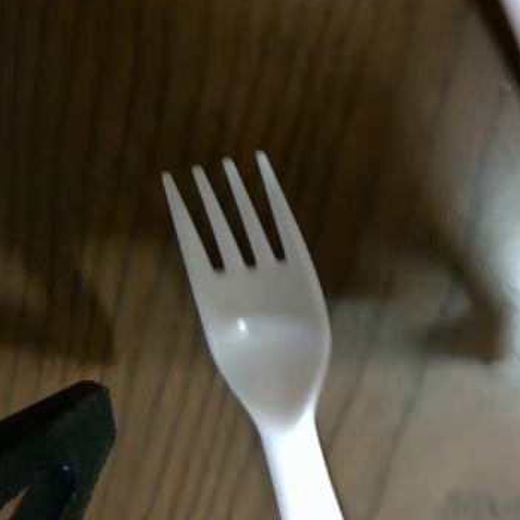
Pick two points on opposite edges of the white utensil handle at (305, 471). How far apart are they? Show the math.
Real size ~ 1.4 cm
Edge pixels: (273, 482), (325, 466)
Size in the image = sqrt((325 - 273)**2 + (482 - 466)**2) = 54 px
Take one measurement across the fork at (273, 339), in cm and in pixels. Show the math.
Real size ~ 2.6 cm
Edge pixels: (213, 357), (329, 323)
Size in the image = sqrt((329 - 213)**2 + (357 - 323)**2) = 121 px
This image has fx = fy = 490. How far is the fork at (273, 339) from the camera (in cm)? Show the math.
Depth = focal length * real size / size in the image = 490 * 2.6 / 121 = 10.5 cm
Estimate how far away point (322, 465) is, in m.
0.118
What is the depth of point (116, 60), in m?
0.083
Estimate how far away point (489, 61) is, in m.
0.084
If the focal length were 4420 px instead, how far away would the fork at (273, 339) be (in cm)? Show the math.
Depth = focal length * real size / size in the image = 4420 * 2.6 / 121 = 95.0 cm
